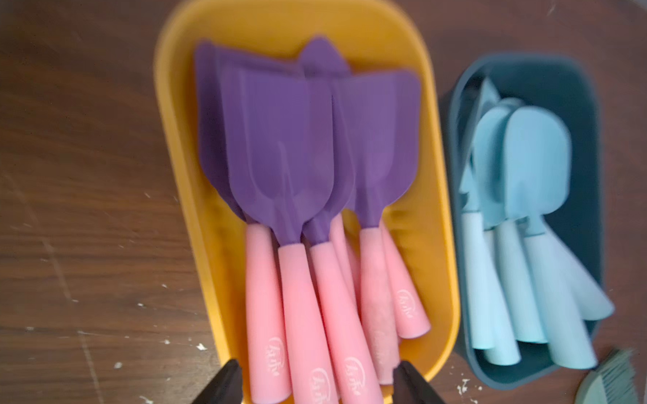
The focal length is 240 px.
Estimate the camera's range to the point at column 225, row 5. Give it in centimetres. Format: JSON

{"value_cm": 13.8}

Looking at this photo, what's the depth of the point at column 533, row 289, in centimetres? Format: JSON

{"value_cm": 22.2}

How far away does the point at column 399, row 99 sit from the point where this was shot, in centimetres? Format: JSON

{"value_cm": 17.7}

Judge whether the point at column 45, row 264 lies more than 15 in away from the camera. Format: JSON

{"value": false}

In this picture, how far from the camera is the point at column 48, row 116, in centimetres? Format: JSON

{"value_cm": 15.9}

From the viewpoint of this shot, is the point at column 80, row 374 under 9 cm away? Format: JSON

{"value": false}

